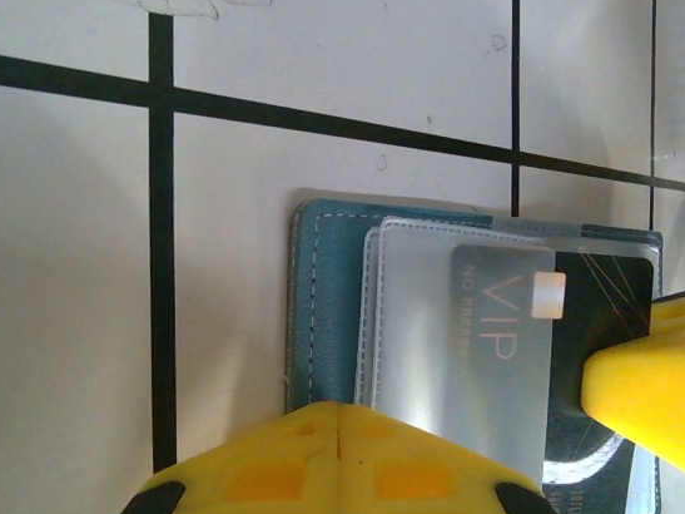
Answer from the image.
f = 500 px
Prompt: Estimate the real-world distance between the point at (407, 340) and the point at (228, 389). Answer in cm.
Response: They're about 3.7 cm apart.

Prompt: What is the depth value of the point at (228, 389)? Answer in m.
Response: The depth is 0.085 m.

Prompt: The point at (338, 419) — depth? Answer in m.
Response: About 0.084 m.

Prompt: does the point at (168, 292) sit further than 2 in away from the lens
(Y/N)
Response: Y.

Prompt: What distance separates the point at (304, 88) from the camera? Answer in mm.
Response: I'd estimate 93 mm.

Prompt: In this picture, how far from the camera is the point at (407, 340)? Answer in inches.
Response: 4.0 in.

